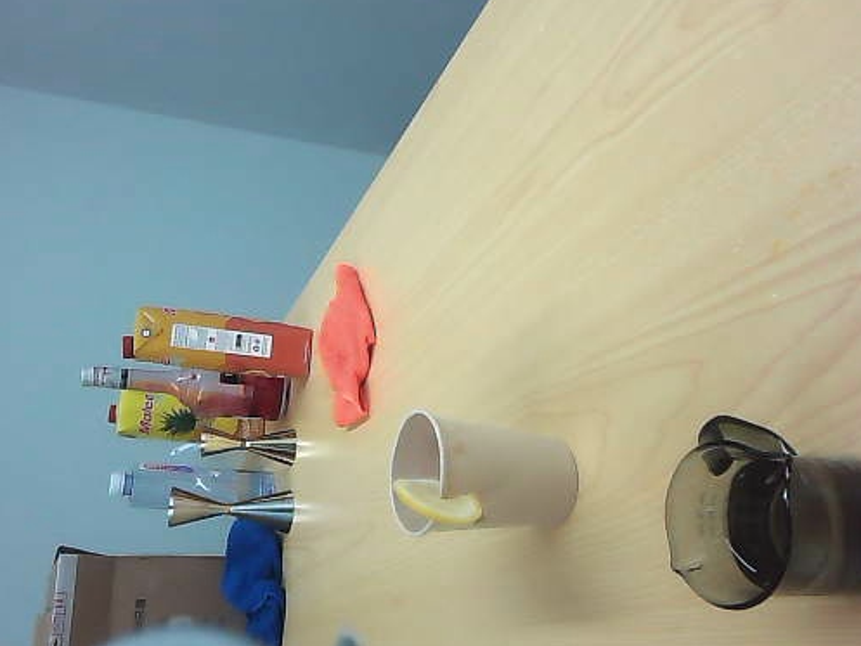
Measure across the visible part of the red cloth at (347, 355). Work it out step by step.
True size ≈ 18.6 cm
Opposite edges: (347, 265), (347, 425)
Size in the image = 425 - 265 = 160 px
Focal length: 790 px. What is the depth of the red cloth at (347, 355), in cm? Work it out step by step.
Distance from the camera = focal length × true size / size in the image = 790 × 18.6 / 160 = 91.8 cm
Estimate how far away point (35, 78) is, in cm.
242.1
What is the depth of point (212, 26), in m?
2.195
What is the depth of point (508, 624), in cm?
52.3
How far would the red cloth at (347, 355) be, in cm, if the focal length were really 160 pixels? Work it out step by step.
Distance from the camera = focal length × true size / size in the image = 160 × 18.6 / 160 = 18.6 cm
